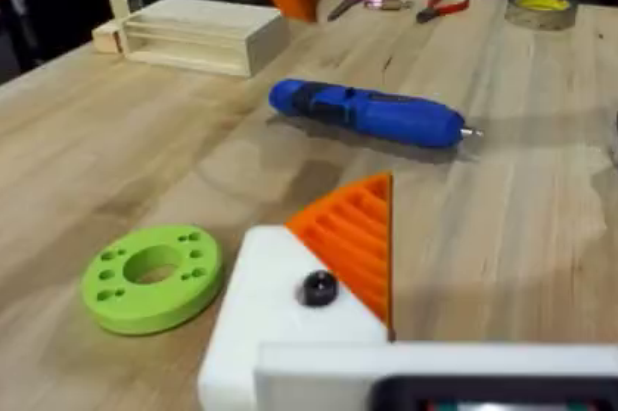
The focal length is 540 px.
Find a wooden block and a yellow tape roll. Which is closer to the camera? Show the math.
Wooden block: pixel (196, 33), depth ~ 66.1 cm
Yellow tape roll: pixel (542, 11), depth ~ 79.4 cm
Comparison: 66.1 < 79.4
Closer: wooden block
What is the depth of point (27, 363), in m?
0.32
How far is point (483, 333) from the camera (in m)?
0.34
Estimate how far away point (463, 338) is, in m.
0.34
